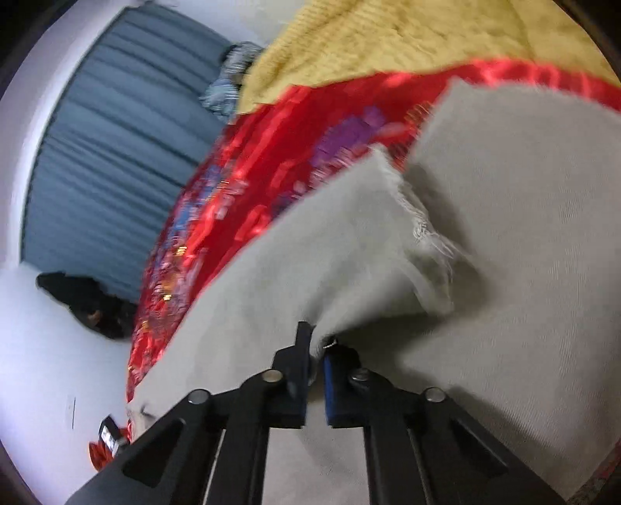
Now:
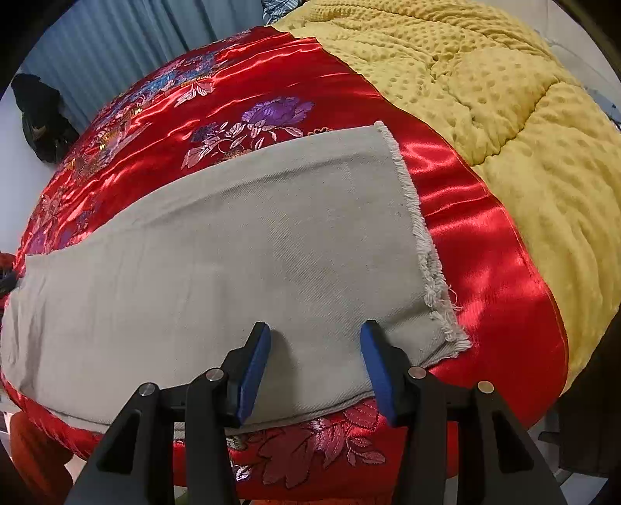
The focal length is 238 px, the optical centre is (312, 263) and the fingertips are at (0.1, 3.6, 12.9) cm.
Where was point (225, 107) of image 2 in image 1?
[280, 175]
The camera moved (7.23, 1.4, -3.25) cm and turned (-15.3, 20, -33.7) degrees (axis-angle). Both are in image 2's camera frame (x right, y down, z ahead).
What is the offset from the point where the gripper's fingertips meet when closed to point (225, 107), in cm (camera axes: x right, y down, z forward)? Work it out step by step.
Same point in image 1: (280, 175)
Lens distortion: too large to triangulate
Depth by eye ≈ 21.7 cm
Right of the camera ≈ -10.0 cm
Down from the camera ≈ -18.0 cm
Offset = (right, down, depth) - fingertips = (-10.0, -18.0, 21.7) - (0.1, 3.6, 12.9) = (-10.1, -21.6, 8.8) cm
Between the fingers? no
